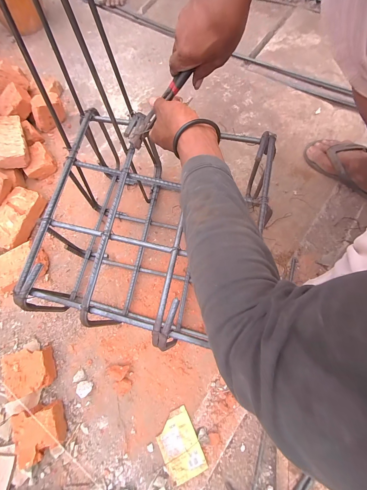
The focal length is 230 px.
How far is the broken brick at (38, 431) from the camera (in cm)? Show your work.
Edge pixels: (60, 400), (20, 468)
True size ≈ 14.9 cm
Apparent size = √((60 − 20)² + (468 − 400)²) = 79 px
Distance = focal length × true size / apparent size = 230 × 14.9 / 79 = 43.4 cm
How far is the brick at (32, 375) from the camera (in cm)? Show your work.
Edge pixels: (2, 380), (55, 362)
True size ≈ 11.5 cm
Apparent size = √((55 − 2)² + (380 − 362)²) = 56 px
Distance = focal length × true size / apparent size = 230 × 11.5 / 56 = 47.2 cm
